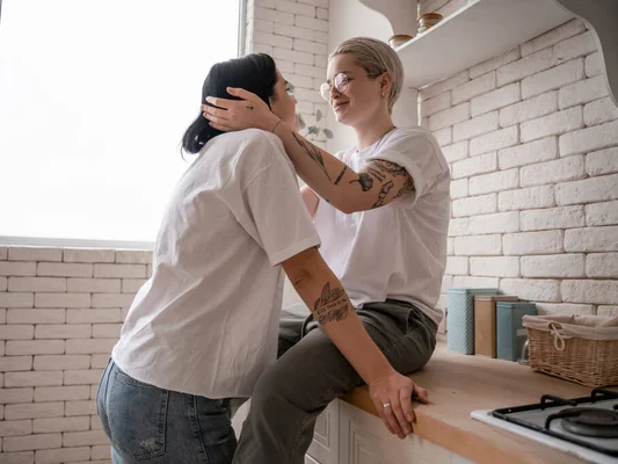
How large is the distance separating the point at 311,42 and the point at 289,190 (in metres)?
2.40

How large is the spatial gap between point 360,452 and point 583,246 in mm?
979

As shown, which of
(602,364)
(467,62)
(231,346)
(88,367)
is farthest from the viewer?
(88,367)

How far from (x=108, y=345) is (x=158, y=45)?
5.72 ft

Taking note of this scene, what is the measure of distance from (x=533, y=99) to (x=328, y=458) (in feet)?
4.61

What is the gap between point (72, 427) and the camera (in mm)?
2593

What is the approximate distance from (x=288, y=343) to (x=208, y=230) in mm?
611

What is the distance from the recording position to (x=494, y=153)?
206 cm

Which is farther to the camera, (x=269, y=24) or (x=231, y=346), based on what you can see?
(x=269, y=24)

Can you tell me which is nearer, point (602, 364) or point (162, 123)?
point (602, 364)

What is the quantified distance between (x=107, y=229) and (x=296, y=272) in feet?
6.89

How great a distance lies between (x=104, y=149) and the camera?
296cm

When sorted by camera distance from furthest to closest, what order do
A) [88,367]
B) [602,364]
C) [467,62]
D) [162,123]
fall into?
[162,123]
[88,367]
[467,62]
[602,364]

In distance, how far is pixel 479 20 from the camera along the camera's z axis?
5.85 ft

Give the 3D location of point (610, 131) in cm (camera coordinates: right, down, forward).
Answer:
(93, -31, 164)

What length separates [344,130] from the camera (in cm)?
305

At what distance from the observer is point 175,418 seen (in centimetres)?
108

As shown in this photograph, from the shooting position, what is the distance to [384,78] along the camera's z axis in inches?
69.1

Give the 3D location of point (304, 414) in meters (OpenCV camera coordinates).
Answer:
(-0.01, 0.42, 1.22)

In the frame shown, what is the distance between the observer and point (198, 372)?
109cm

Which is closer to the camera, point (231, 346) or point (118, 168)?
point (231, 346)

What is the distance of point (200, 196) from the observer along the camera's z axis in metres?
1.13

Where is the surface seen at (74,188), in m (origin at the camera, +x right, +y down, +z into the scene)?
(-1.28, -0.24, 2.88)
